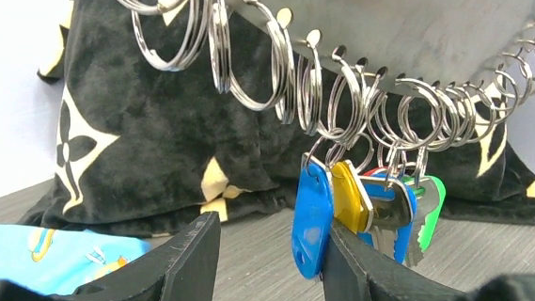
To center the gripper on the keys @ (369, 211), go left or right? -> Right, as far as I can tell.
